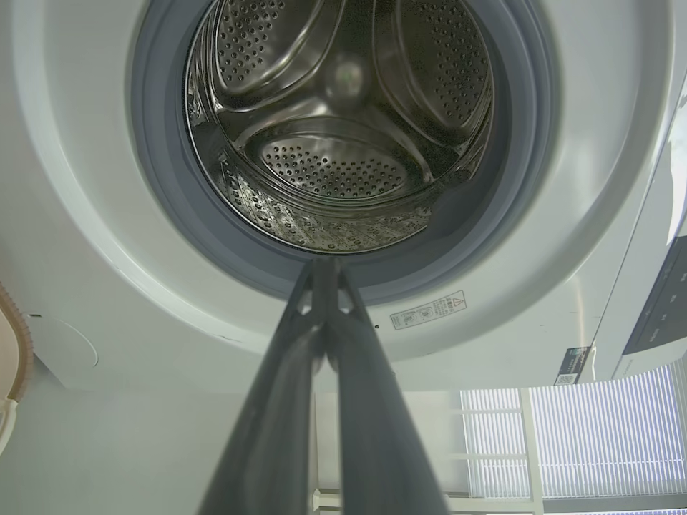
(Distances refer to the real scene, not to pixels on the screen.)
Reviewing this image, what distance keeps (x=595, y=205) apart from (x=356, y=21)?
458mm

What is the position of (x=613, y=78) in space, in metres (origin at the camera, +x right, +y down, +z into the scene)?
(0.194, -0.129, 0.250)

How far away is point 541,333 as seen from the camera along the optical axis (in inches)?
14.74

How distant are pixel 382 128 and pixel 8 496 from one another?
0.80 m

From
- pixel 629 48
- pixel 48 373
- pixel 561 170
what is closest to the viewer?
pixel 629 48

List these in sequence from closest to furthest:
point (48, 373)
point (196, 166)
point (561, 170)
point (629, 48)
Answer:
point (629, 48) → point (561, 170) → point (196, 166) → point (48, 373)

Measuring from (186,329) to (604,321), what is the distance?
17.70 inches

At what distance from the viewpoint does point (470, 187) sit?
1.149 ft

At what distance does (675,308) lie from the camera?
0.36m

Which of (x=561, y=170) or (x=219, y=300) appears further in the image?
(x=219, y=300)

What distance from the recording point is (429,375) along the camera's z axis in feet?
1.38

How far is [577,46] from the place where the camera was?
0.24 metres

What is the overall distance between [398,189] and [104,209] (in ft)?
1.78

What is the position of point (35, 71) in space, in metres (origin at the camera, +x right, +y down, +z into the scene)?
(-0.247, -0.149, 0.260)

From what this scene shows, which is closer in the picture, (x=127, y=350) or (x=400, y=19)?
(x=127, y=350)

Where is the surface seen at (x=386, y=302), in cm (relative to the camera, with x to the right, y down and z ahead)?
(4.5, 4.9, 38.9)

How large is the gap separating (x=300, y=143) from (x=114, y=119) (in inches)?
16.81

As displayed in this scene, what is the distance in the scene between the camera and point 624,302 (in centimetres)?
34.9

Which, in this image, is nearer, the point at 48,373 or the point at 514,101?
the point at 514,101

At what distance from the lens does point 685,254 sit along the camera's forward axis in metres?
0.32

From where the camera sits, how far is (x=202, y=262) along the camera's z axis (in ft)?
1.23

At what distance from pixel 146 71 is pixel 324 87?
1.331 feet

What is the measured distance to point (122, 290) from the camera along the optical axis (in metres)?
0.38
